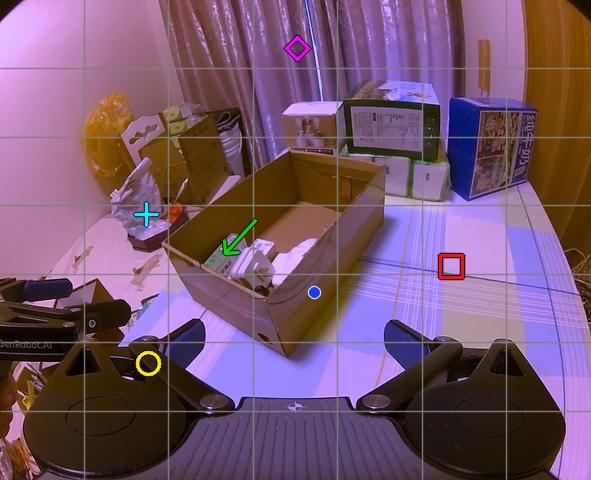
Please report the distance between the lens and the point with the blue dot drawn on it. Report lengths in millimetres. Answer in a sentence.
Measured from the camera, the point with the blue dot drawn on it is 360 millimeters away.
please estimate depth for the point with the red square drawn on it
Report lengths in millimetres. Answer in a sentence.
The distance from the camera to the point with the red square drawn on it is 427 millimeters.
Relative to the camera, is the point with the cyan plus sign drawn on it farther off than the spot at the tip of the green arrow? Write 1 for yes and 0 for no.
1
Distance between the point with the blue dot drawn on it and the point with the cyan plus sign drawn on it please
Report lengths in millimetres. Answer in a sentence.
From the point with the blue dot drawn on it to the point with the cyan plus sign drawn on it it is 1055 millimeters.
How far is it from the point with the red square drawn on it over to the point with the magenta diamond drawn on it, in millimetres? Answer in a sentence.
From the point with the red square drawn on it to the point with the magenta diamond drawn on it it is 1474 millimeters.
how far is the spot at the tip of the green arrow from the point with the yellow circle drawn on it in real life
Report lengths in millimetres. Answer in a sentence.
As the crow flies, the point with the yellow circle drawn on it to the spot at the tip of the green arrow is 389 millimeters.
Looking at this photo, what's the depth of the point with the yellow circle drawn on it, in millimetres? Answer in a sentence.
Looking through the camera, the point with the yellow circle drawn on it is about 69 millimeters away.
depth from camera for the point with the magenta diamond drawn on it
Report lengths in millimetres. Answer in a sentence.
The point with the magenta diamond drawn on it sits 1252 millimeters from the camera.
